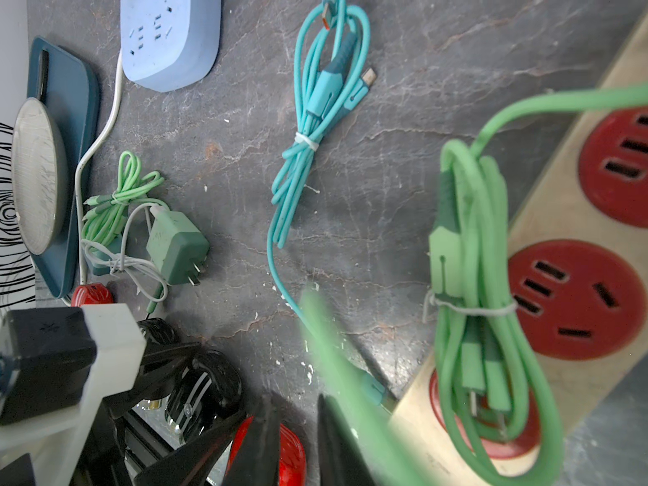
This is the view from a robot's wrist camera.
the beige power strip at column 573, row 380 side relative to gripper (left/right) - right
